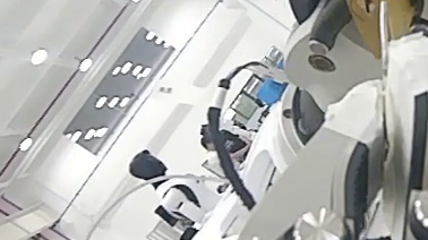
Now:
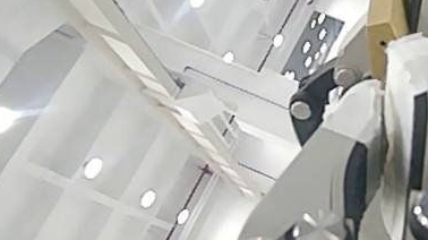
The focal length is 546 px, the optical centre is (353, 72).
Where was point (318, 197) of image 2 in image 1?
moved
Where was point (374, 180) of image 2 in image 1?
on the gripper
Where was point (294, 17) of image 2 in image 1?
out of view
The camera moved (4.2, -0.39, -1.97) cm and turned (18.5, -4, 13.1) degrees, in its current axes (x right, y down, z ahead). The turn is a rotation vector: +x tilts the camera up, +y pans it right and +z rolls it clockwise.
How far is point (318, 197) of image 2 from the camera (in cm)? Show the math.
Match in image 1: it moved, so can't triangulate
Estimated depth ≈ 11.3 cm
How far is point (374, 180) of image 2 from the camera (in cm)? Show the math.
Match in image 1: it moves with the camera, so can't triangulate
Estimated depth ≈ 13.9 cm
